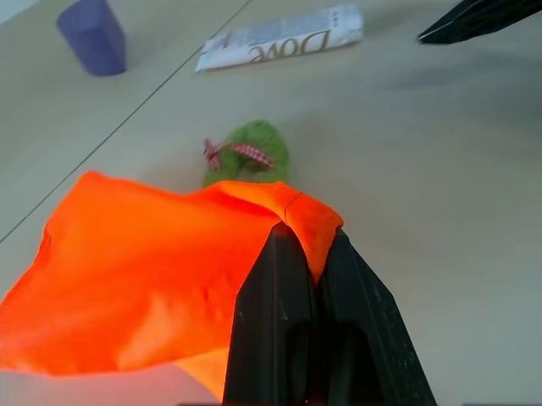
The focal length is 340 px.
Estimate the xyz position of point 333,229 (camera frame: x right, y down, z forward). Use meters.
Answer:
(0.015, 0.006, 0.079)

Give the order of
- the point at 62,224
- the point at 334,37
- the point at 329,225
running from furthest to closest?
the point at 334,37 → the point at 62,224 → the point at 329,225

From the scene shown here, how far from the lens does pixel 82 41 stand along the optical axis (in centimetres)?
34.5

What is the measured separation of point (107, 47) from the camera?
348mm

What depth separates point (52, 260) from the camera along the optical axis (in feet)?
0.652

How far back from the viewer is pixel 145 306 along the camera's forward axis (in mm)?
160

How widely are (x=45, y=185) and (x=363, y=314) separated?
0.299 meters

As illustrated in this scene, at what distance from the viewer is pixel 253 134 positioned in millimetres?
230

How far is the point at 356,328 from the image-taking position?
61 mm

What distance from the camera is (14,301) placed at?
191 millimetres

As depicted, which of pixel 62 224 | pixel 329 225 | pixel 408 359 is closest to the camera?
pixel 408 359

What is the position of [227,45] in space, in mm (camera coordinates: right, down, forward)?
(-43, -156, 329)

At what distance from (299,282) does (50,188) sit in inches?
11.02

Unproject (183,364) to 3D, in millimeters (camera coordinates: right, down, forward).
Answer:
(-41, 76, 156)

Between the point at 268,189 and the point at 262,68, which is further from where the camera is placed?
the point at 262,68

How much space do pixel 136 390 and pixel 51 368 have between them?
0.047 m

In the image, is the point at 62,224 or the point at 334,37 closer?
the point at 62,224

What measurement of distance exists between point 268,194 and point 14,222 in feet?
0.833

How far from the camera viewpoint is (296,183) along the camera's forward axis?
22.6 cm

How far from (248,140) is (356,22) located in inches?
6.53

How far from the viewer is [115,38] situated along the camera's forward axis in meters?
0.365

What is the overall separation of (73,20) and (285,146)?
290 mm
